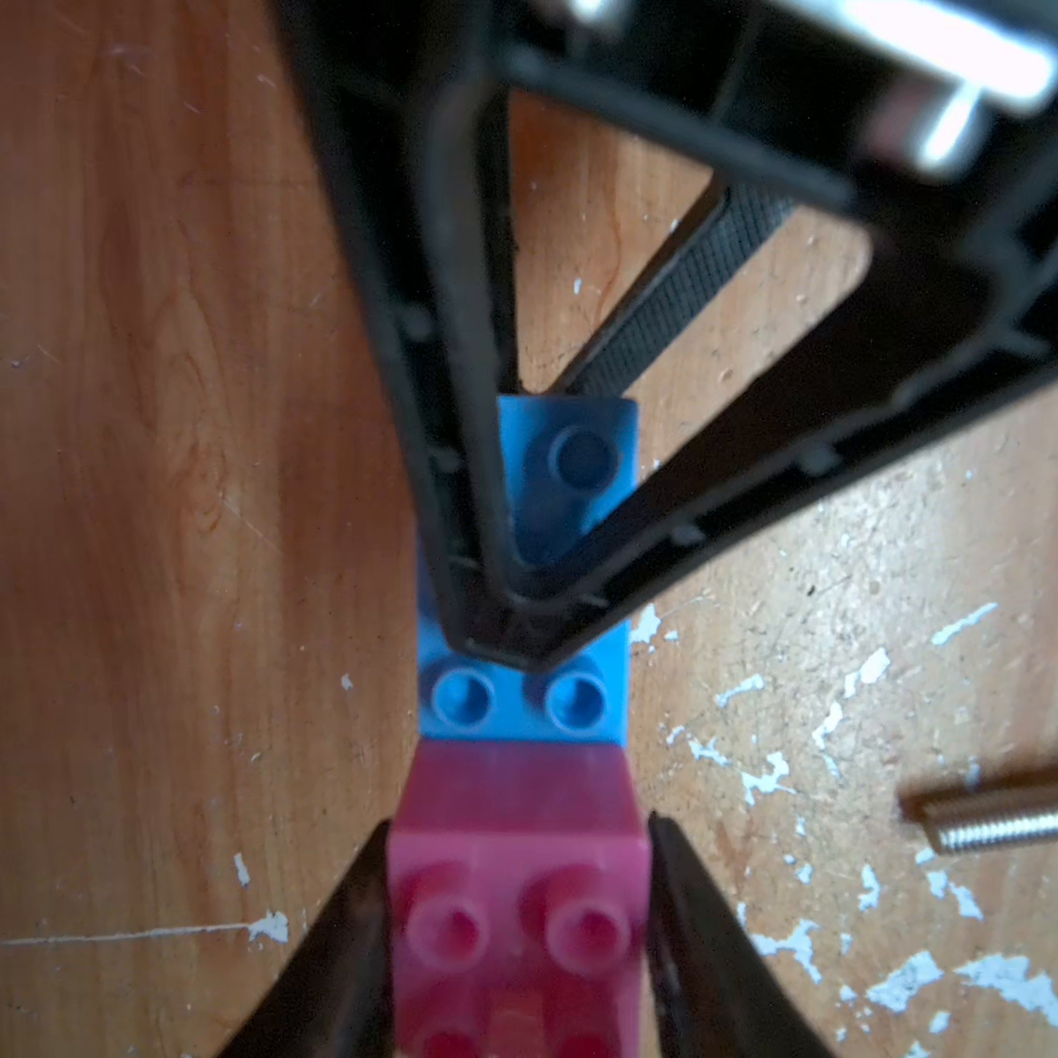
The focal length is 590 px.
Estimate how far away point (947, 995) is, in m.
0.18
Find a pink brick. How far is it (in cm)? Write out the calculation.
Pixel: (516, 835)
Endpoints: (391, 898), (647, 898)
Apparent size = 647 - 391 = 256 px
Actual size ≈ 3.1 cm
Distance from the camera = focal length * actual size / apparent size = 590 * 3.1 / 256 = 7.1 cm
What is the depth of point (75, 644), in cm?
17.4
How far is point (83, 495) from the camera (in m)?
0.17
